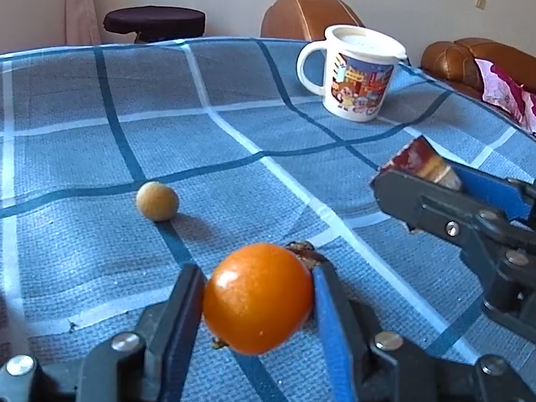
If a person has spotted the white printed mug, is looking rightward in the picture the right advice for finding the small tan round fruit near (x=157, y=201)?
no
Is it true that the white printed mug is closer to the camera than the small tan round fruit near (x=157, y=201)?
no
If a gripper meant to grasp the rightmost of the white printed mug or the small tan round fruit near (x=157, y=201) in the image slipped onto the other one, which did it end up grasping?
the small tan round fruit
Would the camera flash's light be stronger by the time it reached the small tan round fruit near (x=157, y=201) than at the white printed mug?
yes
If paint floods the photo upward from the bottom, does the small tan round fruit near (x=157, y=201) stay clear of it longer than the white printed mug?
no
